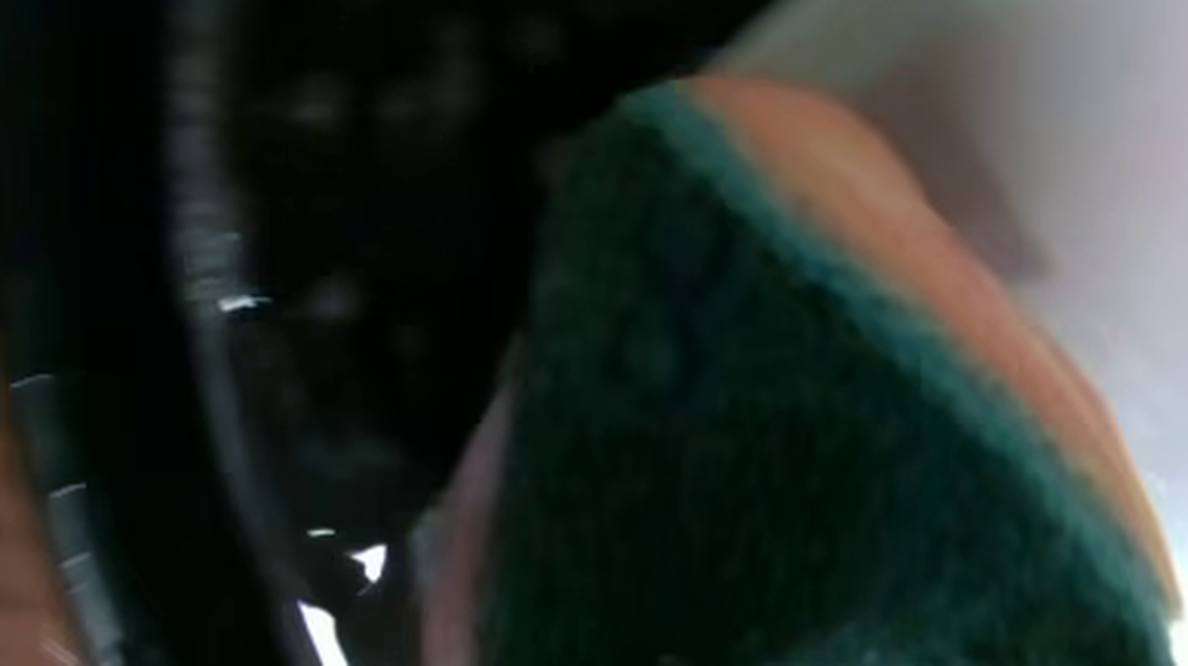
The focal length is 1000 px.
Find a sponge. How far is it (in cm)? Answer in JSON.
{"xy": [824, 498], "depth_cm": 9.8}
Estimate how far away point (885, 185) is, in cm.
10.4
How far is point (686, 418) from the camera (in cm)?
9.6
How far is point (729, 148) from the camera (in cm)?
9.8
